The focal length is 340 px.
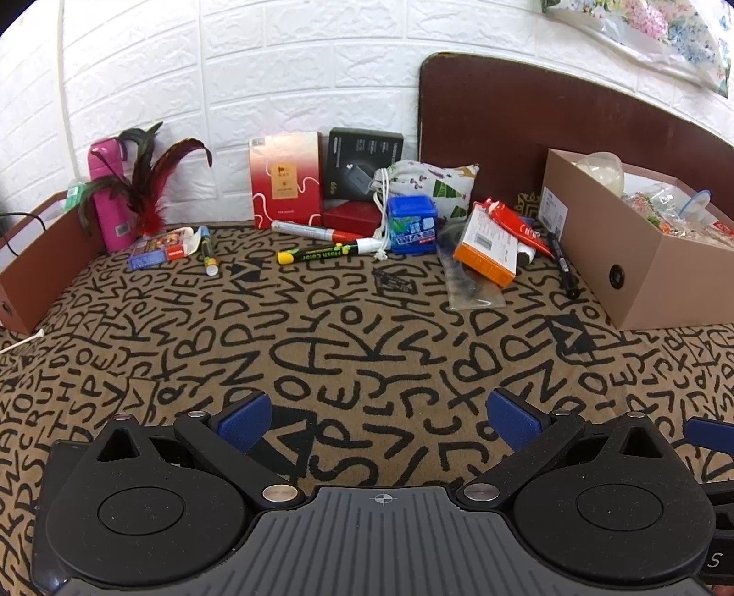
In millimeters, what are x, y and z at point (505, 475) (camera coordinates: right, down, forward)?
(27, 35, 64)

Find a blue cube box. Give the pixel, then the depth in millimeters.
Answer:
(412, 225), 379 millimeters

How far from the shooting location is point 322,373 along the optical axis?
263 mm

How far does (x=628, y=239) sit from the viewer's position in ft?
0.88

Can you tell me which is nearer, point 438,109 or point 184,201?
point 438,109

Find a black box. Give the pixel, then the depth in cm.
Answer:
[365, 163], 43.2 cm

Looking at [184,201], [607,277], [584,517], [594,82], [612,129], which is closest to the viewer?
[584,517]

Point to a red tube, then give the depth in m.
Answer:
(516, 223), 0.396 m

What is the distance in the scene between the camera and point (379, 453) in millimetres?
210

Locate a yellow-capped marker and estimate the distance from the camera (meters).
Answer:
(321,252), 0.389 meters

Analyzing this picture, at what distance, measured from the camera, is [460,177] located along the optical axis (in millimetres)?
423

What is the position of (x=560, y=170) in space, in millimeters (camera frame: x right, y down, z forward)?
(243, -189, 388)

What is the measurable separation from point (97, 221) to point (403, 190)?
0.50 metres

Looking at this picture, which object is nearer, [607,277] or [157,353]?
[157,353]

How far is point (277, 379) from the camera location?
0.26m

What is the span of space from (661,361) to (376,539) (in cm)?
35.1

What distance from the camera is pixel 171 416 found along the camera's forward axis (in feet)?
0.72

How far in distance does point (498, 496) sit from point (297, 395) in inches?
8.17

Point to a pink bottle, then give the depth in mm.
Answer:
(104, 199), 396 mm

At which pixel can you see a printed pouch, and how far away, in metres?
(436,184), 0.407 metres

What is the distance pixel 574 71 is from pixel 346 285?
18.50 inches

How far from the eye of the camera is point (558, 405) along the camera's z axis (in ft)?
0.77

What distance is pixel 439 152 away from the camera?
1.466ft
